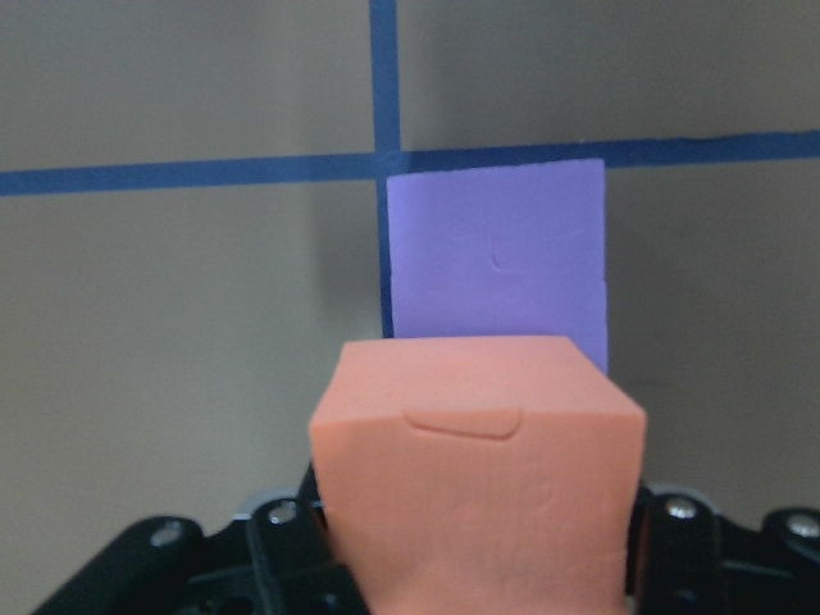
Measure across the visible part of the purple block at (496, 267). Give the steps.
True size ~ 5.9 cm
Edges: (391, 269), (605, 265)
Apparent size = sqrt((605 - 391)**2 + (269 - 265)**2) = 214 px
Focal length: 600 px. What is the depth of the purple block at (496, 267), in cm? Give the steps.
Depth = focal length * true size / apparent size = 600 * 5.9 / 214 = 16.5 cm
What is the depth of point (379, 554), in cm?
8.8
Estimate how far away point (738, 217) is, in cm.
21.8
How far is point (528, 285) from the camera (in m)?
0.166
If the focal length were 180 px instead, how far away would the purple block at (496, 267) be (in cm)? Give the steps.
Depth = focal length * true size / apparent size = 180 * 5.9 / 214 = 5.0 cm
